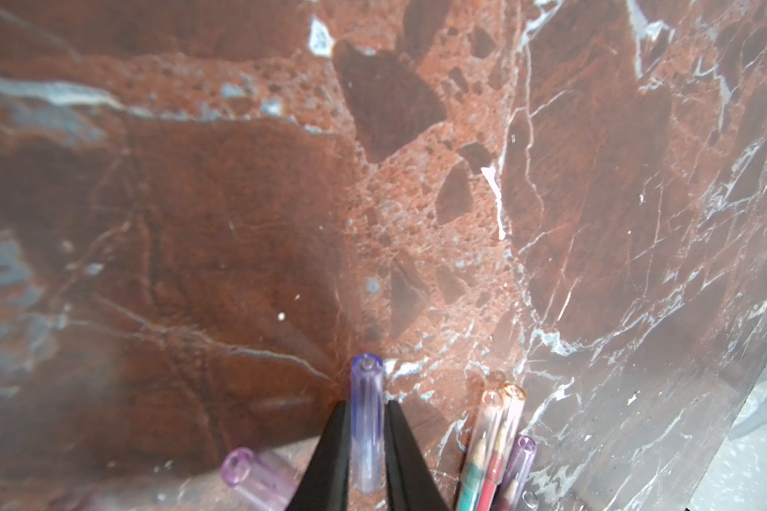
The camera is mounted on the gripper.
<question>where's the purple cap at (260,483) from the tool tip, lateral vertical and depth
Use millimeters. Roughly is fine.</question>
<answer>33 mm left; 12 mm down; 13 mm back</answer>
